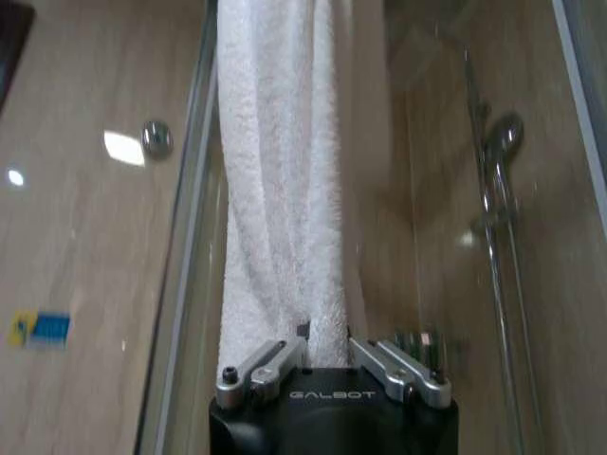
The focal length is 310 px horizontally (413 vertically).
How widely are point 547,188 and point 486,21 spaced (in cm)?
43.1

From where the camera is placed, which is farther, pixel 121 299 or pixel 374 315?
pixel 374 315

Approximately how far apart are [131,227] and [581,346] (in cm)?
116.4

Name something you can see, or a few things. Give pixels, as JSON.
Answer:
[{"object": "towel", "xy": [280, 189]}]

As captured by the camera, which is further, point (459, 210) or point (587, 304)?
point (459, 210)

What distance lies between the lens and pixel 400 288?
114.7 cm

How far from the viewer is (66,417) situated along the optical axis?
77.0 centimetres

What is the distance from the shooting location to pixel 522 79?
2.653 feet

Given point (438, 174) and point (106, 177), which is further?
point (438, 174)

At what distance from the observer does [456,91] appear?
0.98 meters

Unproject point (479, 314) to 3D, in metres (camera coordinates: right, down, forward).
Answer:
(0.522, 0.179, 0.927)

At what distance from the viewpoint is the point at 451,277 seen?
1035 mm

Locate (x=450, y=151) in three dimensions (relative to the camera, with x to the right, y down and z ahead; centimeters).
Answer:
(49.0, -21.3, 104.2)

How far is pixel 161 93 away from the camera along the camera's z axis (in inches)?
39.82

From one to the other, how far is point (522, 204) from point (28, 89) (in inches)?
55.83

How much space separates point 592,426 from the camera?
25.29 inches

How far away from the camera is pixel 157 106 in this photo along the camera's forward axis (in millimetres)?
1001

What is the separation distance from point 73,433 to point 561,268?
1226 millimetres
